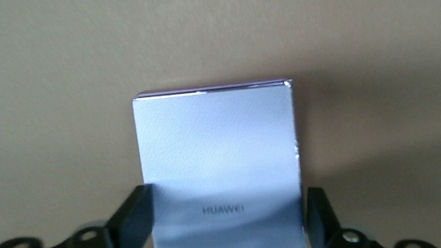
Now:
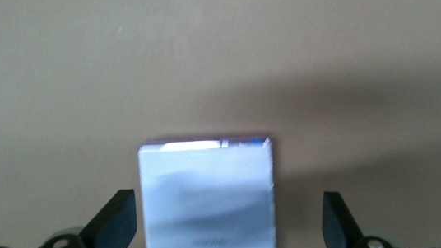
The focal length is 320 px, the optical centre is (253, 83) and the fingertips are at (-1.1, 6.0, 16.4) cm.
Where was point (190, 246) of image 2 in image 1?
[200, 216]
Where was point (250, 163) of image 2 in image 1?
[269, 107]
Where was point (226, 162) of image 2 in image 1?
[240, 108]
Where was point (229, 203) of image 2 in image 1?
[245, 159]
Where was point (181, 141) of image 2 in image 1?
[182, 90]
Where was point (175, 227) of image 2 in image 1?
[182, 194]
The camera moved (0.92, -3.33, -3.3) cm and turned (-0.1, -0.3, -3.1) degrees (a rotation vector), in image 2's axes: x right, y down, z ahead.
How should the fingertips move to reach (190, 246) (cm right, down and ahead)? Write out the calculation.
Match in image 1: (200, 216)
Lens distortion: small
Without the rotation = (200, 216) rotated by (0.1, 0.3, 3.1) degrees = (195, 212)
Shift in y = 212 − 246 = -34 px
Pixels from centre = 212 − 83 = 129 px
Depth = (focal length × move down − pixels from centre × move ahead) ÷ shift = (320 × (-3.33) − 129 × (-3.3)) ÷ (-34) = (-1065.6 − (-425.7)) ÷ (-34) = -639.9 ÷ (-34) = 18.8 cm
Right of the camera = (x − centre x) × depth ÷ focal length = (190 − 253) × 18.8 ÷ 320 = -3.7 cm
Down from the camera = (y − centre y) × depth ÷ focal length = (246 − 83) × 18.8 ÷ 320 = 9.6 cm
From the fingertips = (right, down, depth) − fingertips = (-3.7, 9.6, 18.8) − (-1.1, 6.0, 16.4) = (-2.6, 3.6, 2.4) cm
Between the fingers? no
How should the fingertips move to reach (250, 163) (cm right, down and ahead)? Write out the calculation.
Match in image 1: (269, 107)
Lens distortion: small
Without the rotation = (269, 107) rotated by (0.1, 0.3, 3.1) degrees = (269, 107)
Shift in y = 107 − 163 = -56 px
Pixels from centre = 107 − 83 = 24 px
Depth = (focal length × move down − pixels from centre × move ahead) ÷ shift = (320 × (-3.33) − 24 × (-3.3)) ÷ (-56) = (-1065.6 − (-79.2)) ÷ (-56) = -986.4 ÷ (-56) = 17.6 cm
Right of the camera = (x − centre x) × depth ÷ focal length = (250 − 253) × 17.6 ÷ 320 = -0.2 cm
Down from the camera = (y − centre y) × depth ÷ focal length = (163 − 83) × 17.6 ÷ 320 = 4.4 cm
From the fingertips = (right, down, depth) − fingertips = (-0.2, 4.4, 17.6) − (-1.1, 6.0, 16.4) = (0.9, -1.6, 1.2) cm
Between the fingers? maybe
